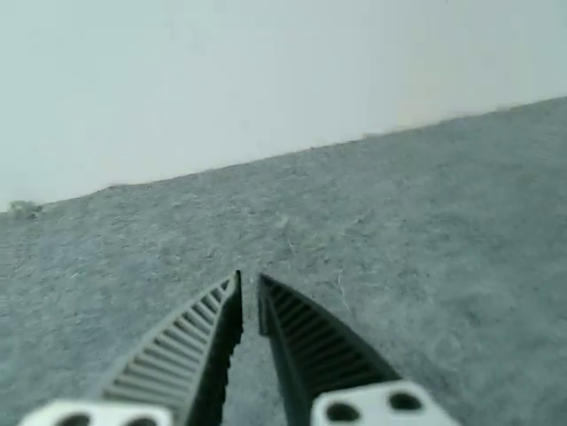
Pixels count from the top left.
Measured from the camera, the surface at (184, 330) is 9.8 cm away.
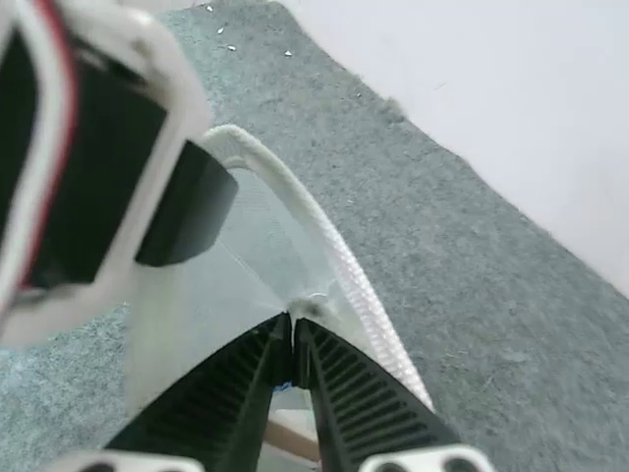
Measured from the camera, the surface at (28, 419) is 23.7 cm away.
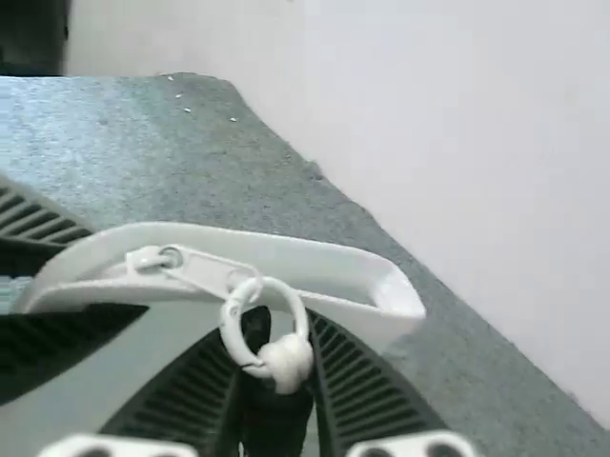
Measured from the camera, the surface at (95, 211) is 41.2 cm away.
